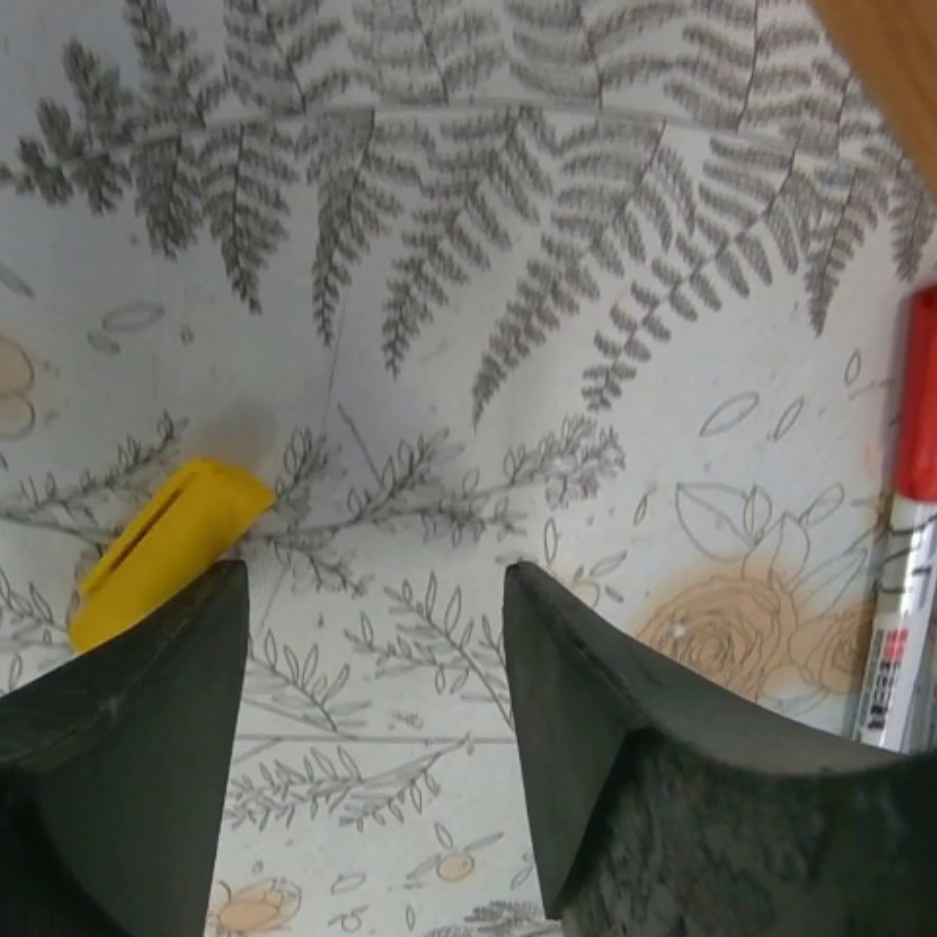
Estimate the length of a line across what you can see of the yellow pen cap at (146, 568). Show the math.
True span ≈ 4.3 cm
Edge pixels: (73, 647), (242, 468)
Span in pixels = √((242 - 73)² + (647 - 468)²) = 246 px
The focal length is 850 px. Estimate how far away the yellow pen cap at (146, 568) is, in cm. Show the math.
Depth = focal length × true span / span in pixels = 850 × 4.3 / 246 = 14.9 cm
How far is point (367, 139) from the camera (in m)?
0.126
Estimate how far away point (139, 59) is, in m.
0.115
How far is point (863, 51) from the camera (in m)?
0.130
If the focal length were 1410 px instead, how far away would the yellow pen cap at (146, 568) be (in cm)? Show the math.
Depth = focal length × true span / span in pixels = 1410 × 4.3 / 246 = 24.6 cm
